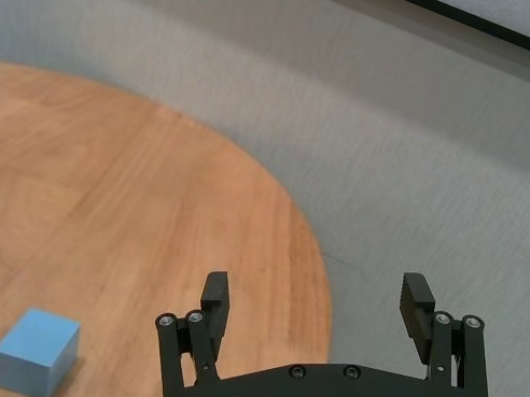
the block seen at (35,355) width (real) - 40 millimeters.
the block seen at (35,355) depth - 210 millimeters.
